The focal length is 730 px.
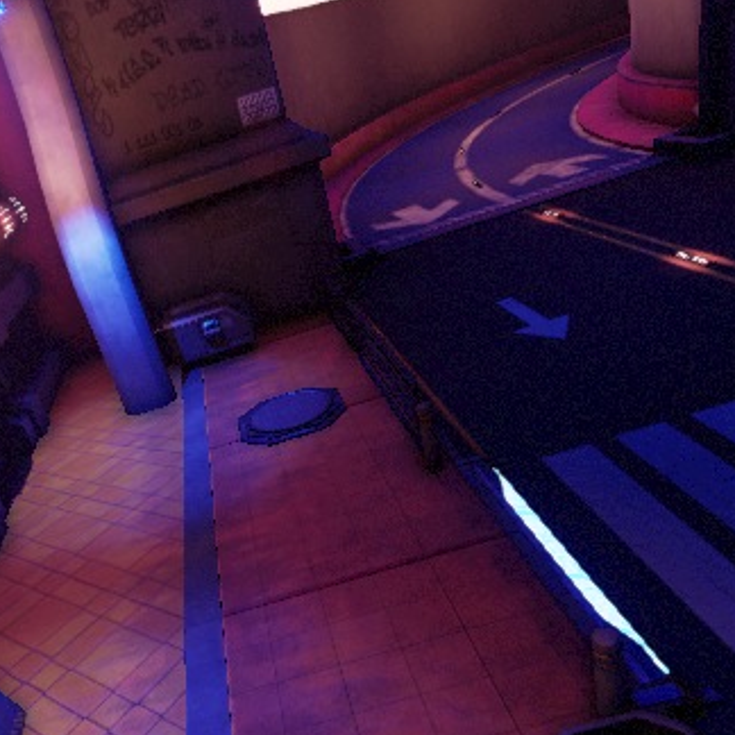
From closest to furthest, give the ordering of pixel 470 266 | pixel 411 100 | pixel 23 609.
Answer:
1. pixel 23 609
2. pixel 470 266
3. pixel 411 100

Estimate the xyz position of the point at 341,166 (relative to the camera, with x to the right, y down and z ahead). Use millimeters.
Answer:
(-1822, -10302, 41648)

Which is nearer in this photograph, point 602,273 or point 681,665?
point 681,665

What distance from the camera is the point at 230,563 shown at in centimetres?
966

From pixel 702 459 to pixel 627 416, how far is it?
155 centimetres

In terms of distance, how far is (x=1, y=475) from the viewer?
1410 cm

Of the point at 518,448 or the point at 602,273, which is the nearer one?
the point at 518,448

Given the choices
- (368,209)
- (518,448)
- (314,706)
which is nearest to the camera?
(314,706)

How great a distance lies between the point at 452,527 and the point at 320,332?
9.09 m

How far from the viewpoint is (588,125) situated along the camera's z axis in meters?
33.1

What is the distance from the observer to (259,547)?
9.88 m

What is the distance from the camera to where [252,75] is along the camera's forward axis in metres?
17.9

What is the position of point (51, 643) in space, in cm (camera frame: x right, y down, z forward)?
(-423, 367, 871)

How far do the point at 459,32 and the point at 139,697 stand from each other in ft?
177

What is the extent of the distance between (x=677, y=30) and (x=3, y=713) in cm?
2945

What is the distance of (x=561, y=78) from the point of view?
51072 millimetres

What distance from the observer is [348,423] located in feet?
42.5

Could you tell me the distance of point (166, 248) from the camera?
1816 centimetres

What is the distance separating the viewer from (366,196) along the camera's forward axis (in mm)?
33337

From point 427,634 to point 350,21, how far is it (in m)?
43.2

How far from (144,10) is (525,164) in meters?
17.0

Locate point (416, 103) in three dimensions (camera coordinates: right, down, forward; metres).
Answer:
(2.42, -15.98, 50.58)
